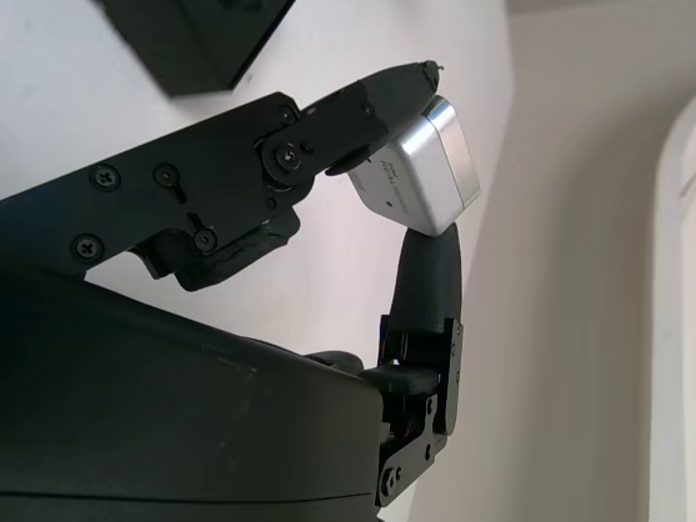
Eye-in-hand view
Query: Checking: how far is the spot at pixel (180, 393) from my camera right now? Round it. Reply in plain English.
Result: Looking through the camera, the spot at pixel (180, 393) is about 6 centimeters away.
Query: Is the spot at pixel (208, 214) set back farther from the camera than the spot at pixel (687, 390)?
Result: No
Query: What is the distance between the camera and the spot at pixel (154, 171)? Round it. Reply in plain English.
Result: The estimated depth of the spot at pixel (154, 171) from the camera is 8 centimeters.
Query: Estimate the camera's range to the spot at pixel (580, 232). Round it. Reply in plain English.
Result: Measured from the camera, the spot at pixel (580, 232) is 99 centimeters away.
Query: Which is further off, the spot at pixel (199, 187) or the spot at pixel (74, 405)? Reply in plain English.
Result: Measured from the camera, the farther of the spot at pixel (199, 187) and the spot at pixel (74, 405) is the spot at pixel (199, 187).
